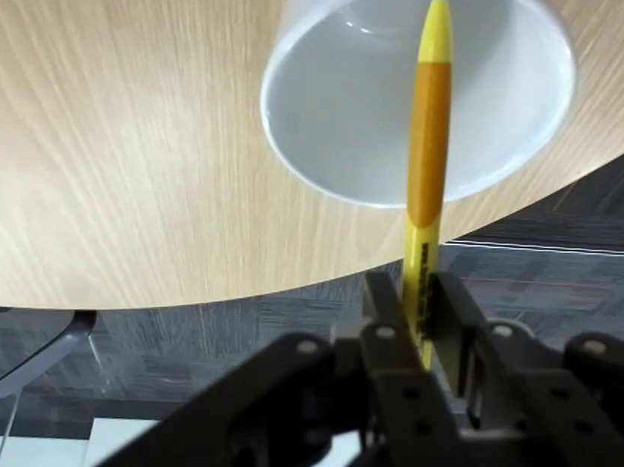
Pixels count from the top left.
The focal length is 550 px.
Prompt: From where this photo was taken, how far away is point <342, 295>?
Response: 199.7 cm.

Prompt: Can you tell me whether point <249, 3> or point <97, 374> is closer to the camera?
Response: Point <249, 3>.

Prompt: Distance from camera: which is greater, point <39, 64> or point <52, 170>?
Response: Point <52, 170>.

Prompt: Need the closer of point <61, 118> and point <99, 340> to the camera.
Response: Point <61, 118>.

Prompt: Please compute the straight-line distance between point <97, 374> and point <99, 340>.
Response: 45.1 cm.

